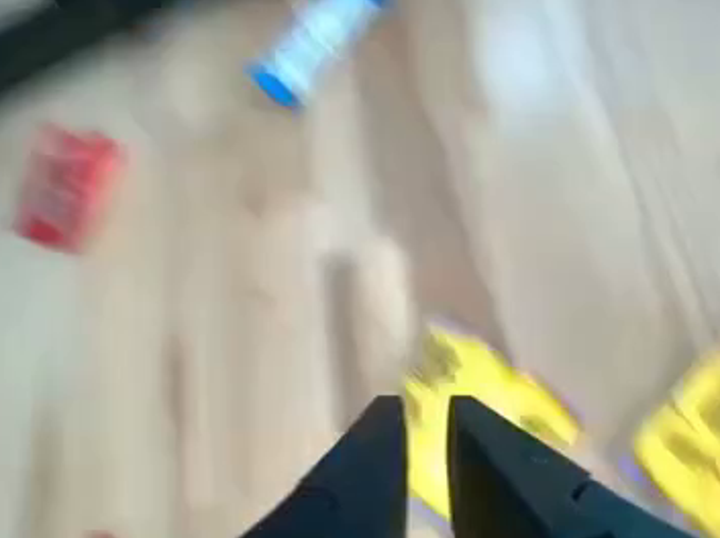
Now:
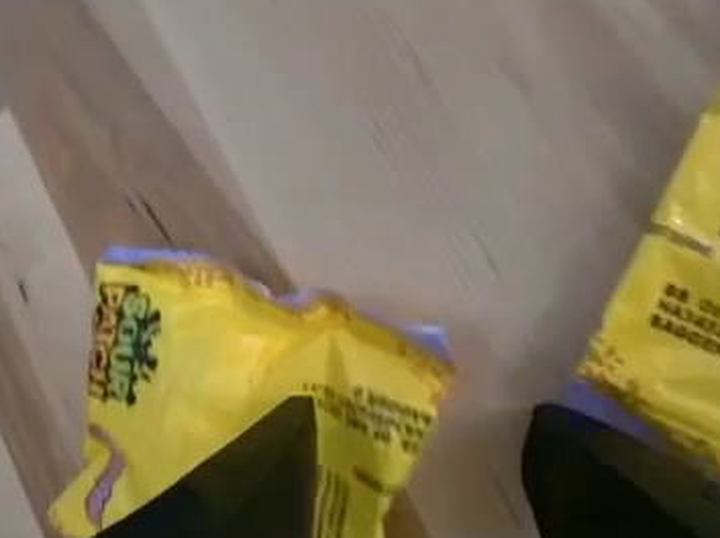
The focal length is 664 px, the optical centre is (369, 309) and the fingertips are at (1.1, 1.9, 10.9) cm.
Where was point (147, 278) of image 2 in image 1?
[457, 344]
